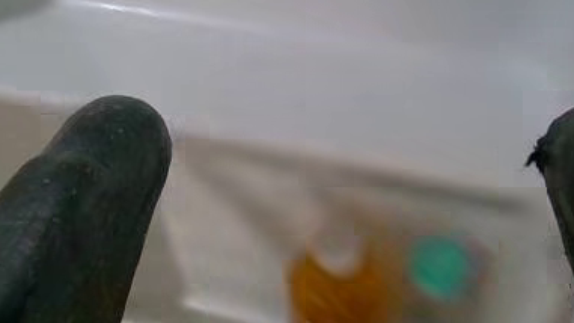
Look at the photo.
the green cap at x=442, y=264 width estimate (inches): 1.4
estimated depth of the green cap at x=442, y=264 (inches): 12.4
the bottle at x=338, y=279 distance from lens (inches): 13.4
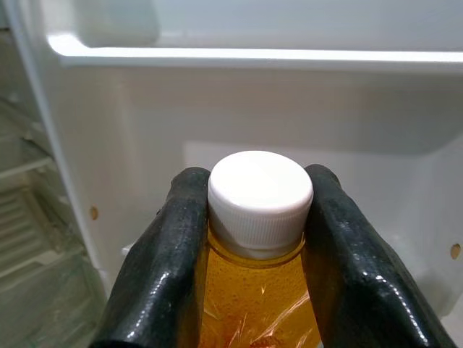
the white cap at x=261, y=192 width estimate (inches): 1.0
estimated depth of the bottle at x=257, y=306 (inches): 3.5
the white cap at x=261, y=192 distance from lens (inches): 2.9
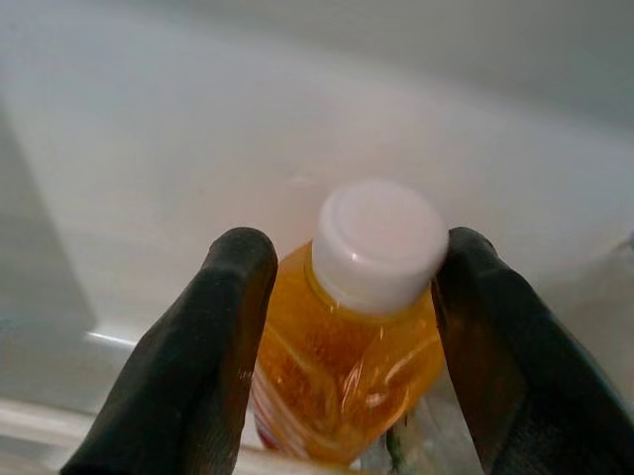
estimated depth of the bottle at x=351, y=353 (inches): 3.8
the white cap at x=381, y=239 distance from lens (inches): 3.3
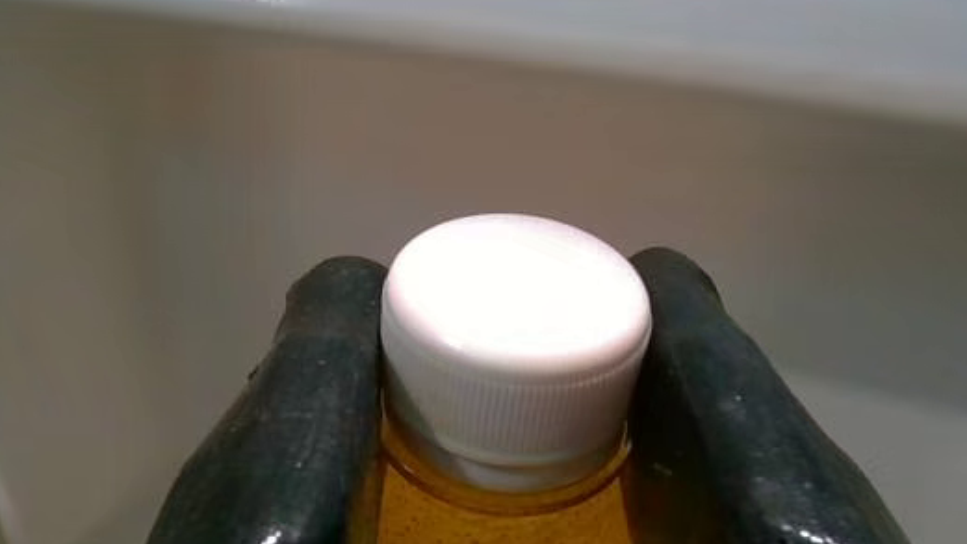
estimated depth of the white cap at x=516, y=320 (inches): 2.8
